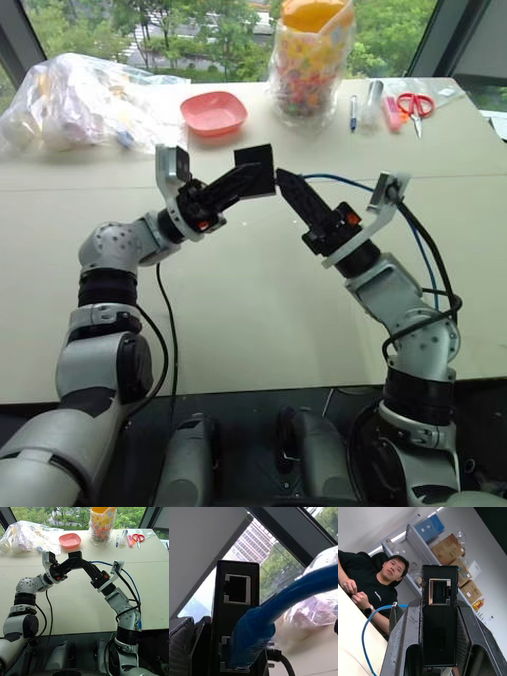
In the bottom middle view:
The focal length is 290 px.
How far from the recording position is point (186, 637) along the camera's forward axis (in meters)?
0.09

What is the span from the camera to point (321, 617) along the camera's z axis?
57.6 cm

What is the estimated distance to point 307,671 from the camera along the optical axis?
0.54 metres

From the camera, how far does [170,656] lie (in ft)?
0.24

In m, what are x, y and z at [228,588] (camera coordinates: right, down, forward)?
(-0.012, -0.001, 0.141)

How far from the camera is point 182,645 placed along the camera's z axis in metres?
0.09

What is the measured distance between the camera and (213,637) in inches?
5.23

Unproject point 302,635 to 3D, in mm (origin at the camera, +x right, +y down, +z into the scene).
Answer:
(110, 100, 650)

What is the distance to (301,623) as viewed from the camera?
619 millimetres

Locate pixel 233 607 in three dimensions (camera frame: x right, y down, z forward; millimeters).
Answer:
(-10, 8, 137)

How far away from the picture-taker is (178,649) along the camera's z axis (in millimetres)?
82

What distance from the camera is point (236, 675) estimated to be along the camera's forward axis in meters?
0.13
